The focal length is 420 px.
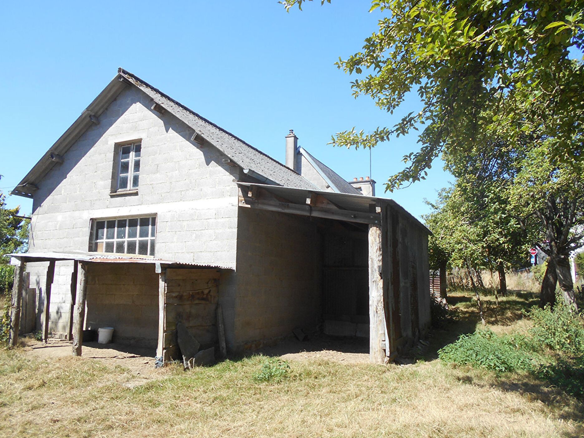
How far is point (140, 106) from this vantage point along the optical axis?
38.7ft

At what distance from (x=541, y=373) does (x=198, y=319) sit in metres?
6.66

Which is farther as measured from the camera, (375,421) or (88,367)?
(88,367)

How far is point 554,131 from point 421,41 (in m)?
2.08

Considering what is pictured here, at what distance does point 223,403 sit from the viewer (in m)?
6.22

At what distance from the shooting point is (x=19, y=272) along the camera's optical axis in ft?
32.3

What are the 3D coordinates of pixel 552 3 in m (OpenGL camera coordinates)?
(2.91, 2.41, -4.68)

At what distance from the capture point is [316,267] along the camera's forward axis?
13.9m

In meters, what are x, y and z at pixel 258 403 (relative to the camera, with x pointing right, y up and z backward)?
(-0.49, -2.72, -6.21)

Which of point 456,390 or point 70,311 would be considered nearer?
point 456,390

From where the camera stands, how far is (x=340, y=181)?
21.7 meters

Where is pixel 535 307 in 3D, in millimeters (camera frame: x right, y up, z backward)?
(6411, -2329, -11054)

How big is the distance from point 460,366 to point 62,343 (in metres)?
9.43

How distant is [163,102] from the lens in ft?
36.9

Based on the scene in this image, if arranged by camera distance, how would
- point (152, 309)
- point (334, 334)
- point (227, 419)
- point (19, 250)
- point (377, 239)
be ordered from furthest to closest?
point (19, 250) → point (334, 334) → point (152, 309) → point (377, 239) → point (227, 419)

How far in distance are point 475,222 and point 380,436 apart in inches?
478

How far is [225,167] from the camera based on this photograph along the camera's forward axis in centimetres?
1012

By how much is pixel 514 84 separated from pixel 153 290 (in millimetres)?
8717

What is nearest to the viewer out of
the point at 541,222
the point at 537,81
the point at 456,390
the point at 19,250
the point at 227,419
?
the point at 537,81

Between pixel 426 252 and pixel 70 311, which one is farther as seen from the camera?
pixel 426 252

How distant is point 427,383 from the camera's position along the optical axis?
722cm

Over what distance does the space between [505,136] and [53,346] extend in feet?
35.6

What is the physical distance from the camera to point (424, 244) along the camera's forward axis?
14565 mm
